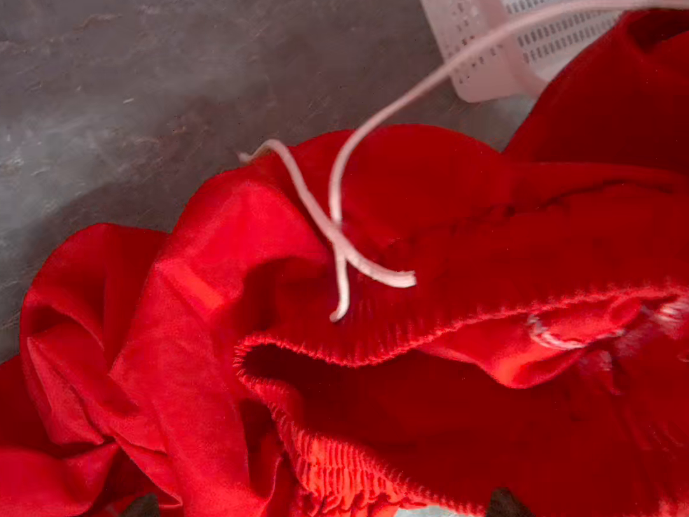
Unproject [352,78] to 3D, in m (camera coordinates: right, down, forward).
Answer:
(0.006, -0.145, 0.377)

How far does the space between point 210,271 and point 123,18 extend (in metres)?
0.234

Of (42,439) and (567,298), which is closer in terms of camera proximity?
(567,298)

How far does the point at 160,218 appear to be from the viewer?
1.006 feet

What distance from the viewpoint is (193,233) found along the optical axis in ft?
0.614

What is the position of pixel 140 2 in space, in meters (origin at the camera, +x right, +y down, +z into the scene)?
(-0.153, -0.178, 0.316)

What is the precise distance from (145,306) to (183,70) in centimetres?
20.9

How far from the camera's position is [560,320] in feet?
0.432

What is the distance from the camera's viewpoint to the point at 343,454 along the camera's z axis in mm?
171

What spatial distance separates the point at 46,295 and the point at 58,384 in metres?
0.046

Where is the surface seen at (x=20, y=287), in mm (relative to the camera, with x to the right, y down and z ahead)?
(-213, 18, 270)

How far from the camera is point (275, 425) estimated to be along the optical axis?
0.190 metres

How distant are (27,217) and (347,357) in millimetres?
256

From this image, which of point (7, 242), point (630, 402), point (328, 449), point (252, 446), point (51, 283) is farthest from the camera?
point (7, 242)

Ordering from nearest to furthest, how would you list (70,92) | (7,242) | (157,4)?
(7,242) → (70,92) → (157,4)

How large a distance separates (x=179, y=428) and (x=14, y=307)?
178mm

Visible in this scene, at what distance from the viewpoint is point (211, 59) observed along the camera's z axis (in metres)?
0.332

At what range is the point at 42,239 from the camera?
27.8cm

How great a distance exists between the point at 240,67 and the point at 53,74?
131 mm

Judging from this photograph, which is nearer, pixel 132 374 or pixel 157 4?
pixel 132 374

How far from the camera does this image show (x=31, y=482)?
0.659 feet

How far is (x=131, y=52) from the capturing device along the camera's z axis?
0.310 m

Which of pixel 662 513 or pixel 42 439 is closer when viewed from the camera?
pixel 662 513
